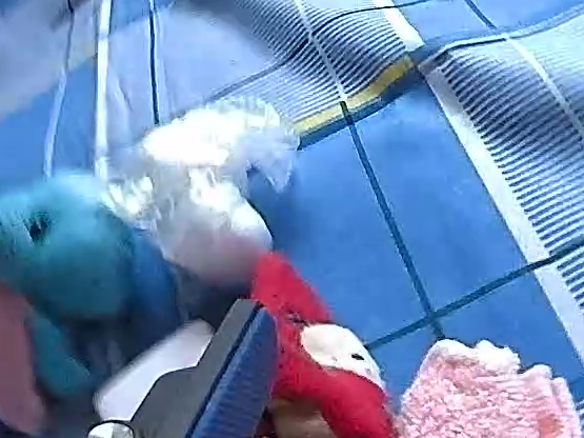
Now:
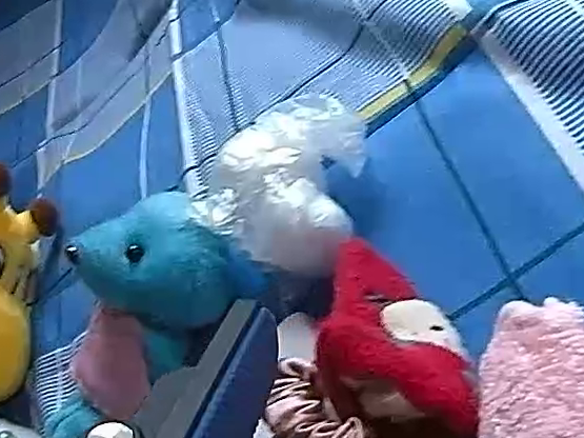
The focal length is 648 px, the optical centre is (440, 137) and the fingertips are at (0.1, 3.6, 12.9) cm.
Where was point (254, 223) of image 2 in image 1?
[172, 220]
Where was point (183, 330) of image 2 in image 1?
[72, 319]
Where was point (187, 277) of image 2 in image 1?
[90, 265]
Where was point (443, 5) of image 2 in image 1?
[393, 34]
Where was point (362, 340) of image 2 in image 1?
[287, 359]
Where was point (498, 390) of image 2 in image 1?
[425, 427]
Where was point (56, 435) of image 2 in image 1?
out of view
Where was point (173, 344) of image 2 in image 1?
[58, 333]
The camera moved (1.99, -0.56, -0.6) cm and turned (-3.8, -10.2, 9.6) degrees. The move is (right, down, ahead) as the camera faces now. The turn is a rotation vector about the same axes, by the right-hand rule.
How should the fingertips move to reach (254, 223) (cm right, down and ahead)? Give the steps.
Match in image 1: (172, 220)
Lens distortion: too large to triangulate
Estimated depth ≈ 24.2 cm
Right of the camera ≈ -7.2 cm
Down from the camera ≈ 3.3 cm
From the fingertips = (right, down, depth) − fingertips = (-7.2, 3.3, 24.2) − (0.1, 3.6, 12.9) = (-7.3, -0.3, 11.3) cm
If I closed now, would that point be between the fingertips? no
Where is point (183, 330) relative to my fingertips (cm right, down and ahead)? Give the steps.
Match in image 1: (72, 319)
Lens distortion: too large to triangulate
Estimated depth ≈ 25.8 cm
Right of the camera ≈ -11.2 cm
Down from the camera ≈ 8.4 cm
From the fingertips = (right, down, depth) − fingertips = (-11.2, 8.4, 25.8) − (0.1, 3.6, 12.9) = (-11.3, 4.8, 12.9) cm
If I closed now, would that point be between the fingertips? no
